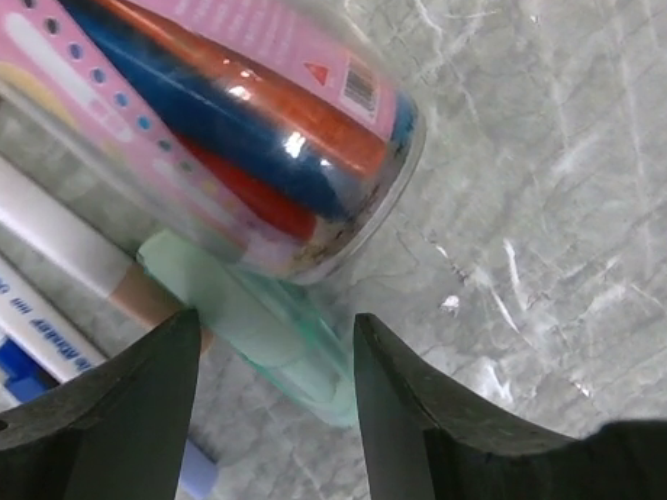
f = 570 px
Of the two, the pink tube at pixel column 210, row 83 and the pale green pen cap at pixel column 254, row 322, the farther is the pale green pen cap.
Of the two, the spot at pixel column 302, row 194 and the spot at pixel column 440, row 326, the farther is the spot at pixel column 440, row 326.
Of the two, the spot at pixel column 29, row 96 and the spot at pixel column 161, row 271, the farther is the spot at pixel column 161, row 271.
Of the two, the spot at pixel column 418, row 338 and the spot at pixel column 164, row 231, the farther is the spot at pixel column 418, row 338.
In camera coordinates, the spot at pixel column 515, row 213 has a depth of six inches.
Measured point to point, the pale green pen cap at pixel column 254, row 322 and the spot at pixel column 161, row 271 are one inch apart.
